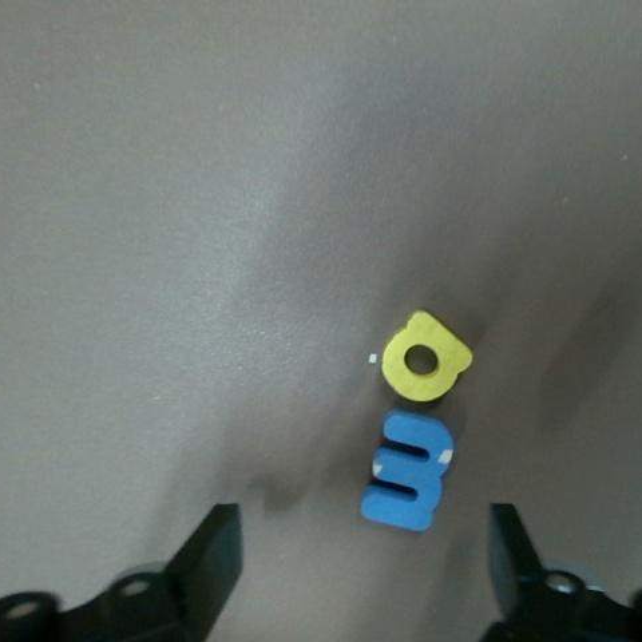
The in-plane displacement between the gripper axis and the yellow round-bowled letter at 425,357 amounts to 2.0 cm to the right and 5.1 cm up.
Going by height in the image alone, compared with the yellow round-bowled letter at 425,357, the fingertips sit lower.
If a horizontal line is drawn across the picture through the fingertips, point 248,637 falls below it.
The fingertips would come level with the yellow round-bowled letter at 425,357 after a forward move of 1.2 cm.
